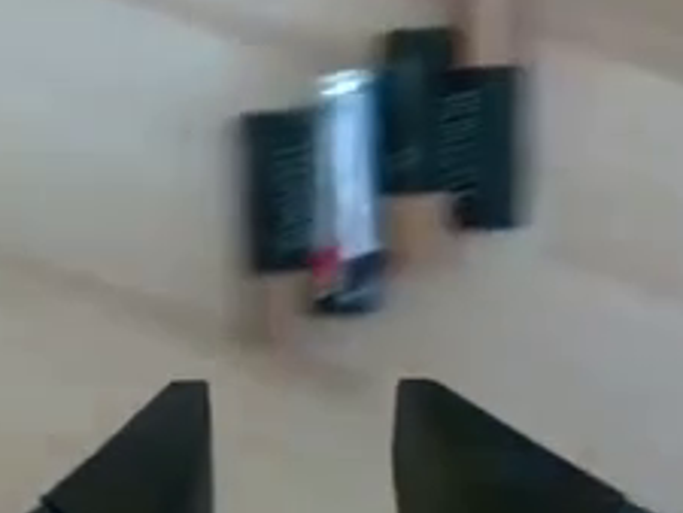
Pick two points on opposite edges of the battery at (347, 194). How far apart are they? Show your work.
Physical span ≈ 4.9 cm
Edge pixels: (347, 71), (347, 314)
Apparent span = 314 − 71 = 243 px
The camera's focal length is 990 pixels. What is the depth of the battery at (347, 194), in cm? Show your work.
Distance = focal length × physical span ÷ apparent span = 990 × 4.9 ÷ 243 = 20.0 cm
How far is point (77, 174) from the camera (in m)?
0.211
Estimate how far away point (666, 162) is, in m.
0.199
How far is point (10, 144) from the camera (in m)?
0.212
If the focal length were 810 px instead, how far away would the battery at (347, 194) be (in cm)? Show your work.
Distance = focal length × physical span ÷ apparent span = 810 × 4.9 ÷ 243 = 16.3 cm
